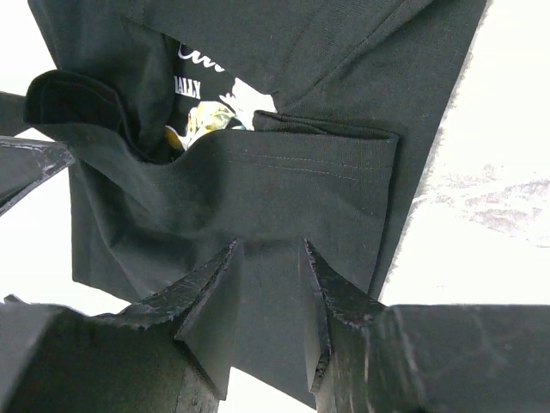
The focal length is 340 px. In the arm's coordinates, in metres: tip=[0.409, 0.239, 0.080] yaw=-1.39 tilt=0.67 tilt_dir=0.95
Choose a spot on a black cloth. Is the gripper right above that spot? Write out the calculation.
Black cloth: pixel (357, 73)
Where the gripper would land: (318, 205)
Gap right in the picture ≈ 0.017 m
Gap up in the picture ≈ 0.069 m
Picture right, in the arm's axes = (cos(yaw), sin(yaw)) = (cos(-1.39), sin(-1.39)) = (0.180, -0.984)
Picture up, in the arm's axes = (-sin(yaw), cos(yaw)) = (0.984, 0.180)
Move = gap right × picture right + gap up × picture up = 0.017 × (0.180, -0.984) + 0.069 × (0.984, 0.180) = (0.071, -0.004) m
Target = tip + move = (0.409, 0.239) + (0.071, -0.004) = (0.480, 0.235) m
Distance to move = √(0.071² + (-0.004)²) = 0.071 m
Lined up (within 0.02 m)? 0.071 ≥ 0.02, so no
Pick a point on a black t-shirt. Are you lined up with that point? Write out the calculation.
Black t-shirt: pixel (212, 101)
Where the gripper would land: (318, 205)
Gap right in the picture ≈ -0.075 m
Gap up in the picture ≈ 0.052 m
Picture right, in the arm's axes = (cos(yaw), sin(yaw)) = (cos(-1.39), sin(-1.39)) = (0.180, -0.984)
Picture up, in the arm's axes = (-sin(yaw), cos(yaw)) = (0.984, 0.180)
Move = gap right × picture right + gap up × picture up = -0.075 × (0.180, -0.984) + 0.052 × (0.984, 0.180) = (0.038, 0.083) m
Target = tip + move = (0.409, 0.239) + (0.038, 0.083) = (0.447, 0.322) m
Distance to move = √(0.038² + 0.083²) = 0.091 m
Lined up (within 0.02 m)? 0.091 ≥ 0.02, so no
